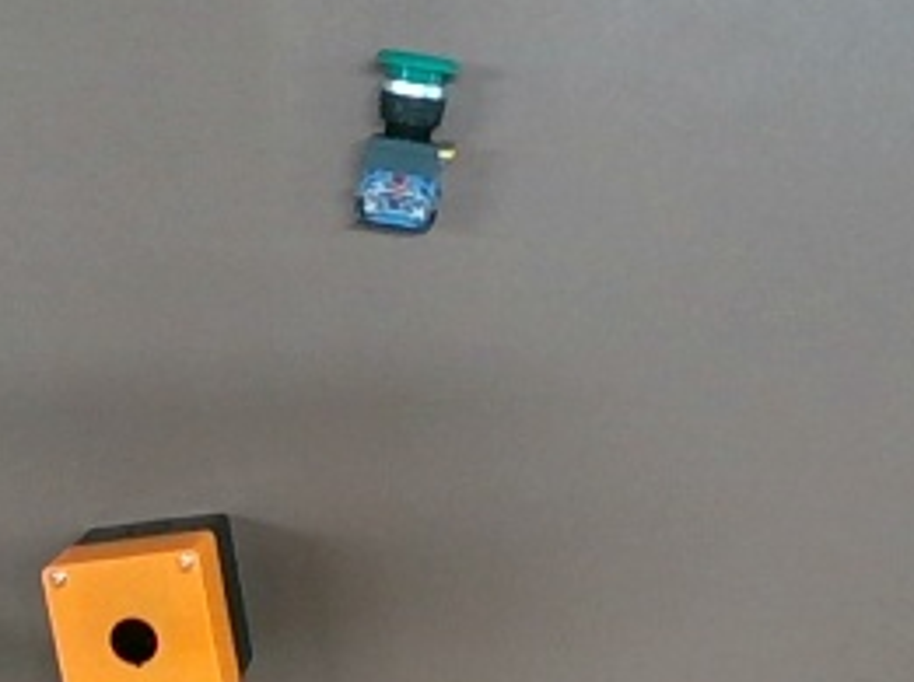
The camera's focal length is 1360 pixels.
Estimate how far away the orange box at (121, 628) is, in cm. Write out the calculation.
True size ≈ 8.2 cm
Edges: (55, 639), (238, 609)
Size in pixels = √((238 − 55)² + (639 − 609)²) = 185 px
Depth = focal length × true size ÷ size in pixels = 1360 × 8.2 ÷ 185 = 60.3 cm
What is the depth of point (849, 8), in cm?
61.5
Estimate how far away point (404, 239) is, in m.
0.637
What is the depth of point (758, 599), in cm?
66.0
